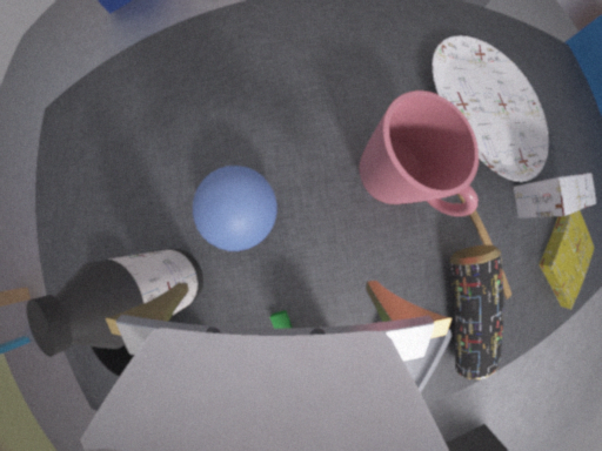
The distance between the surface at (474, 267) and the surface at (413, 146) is 12.2 centimetres.
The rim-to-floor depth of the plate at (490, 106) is 1.7 centimetres.
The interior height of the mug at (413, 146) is 8.2 centimetres.
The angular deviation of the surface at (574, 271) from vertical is 90 deg.
